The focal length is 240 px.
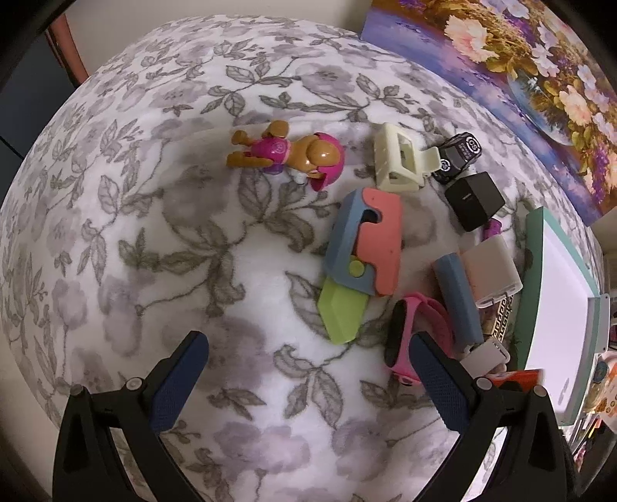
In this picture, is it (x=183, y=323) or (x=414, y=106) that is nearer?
(x=183, y=323)

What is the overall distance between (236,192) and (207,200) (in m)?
0.022

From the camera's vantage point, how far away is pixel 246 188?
16.5 centimetres

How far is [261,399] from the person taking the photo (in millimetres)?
135

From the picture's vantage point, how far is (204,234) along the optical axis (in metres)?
0.155

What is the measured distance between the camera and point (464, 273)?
13.2 centimetres

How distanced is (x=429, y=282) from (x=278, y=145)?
145 mm

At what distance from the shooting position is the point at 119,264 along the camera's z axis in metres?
0.143

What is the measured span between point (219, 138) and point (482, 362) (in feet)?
0.843

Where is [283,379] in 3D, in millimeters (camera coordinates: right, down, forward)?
(-16, 74, 140)

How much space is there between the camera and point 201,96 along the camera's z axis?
7.28 inches

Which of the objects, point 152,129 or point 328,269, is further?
point 152,129

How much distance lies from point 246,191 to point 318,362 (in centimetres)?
13.0

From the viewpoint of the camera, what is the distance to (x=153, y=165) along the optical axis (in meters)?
0.162

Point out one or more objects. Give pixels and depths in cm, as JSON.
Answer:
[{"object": "green blade", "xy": [343, 312], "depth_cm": 14.0}, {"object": "floral blanket", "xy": [193, 231], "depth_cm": 15.4}, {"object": "black toy car", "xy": [458, 154], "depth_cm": 16.4}, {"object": "pink watch", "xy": [420, 309], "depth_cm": 15.1}, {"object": "black cube", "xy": [474, 198], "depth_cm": 15.3}, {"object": "cream hair clip", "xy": [397, 158], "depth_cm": 15.0}]

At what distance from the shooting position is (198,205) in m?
0.159

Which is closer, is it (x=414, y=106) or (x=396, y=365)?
(x=396, y=365)

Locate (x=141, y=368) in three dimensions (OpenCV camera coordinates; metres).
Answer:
(-0.122, 0.075, 0.129)
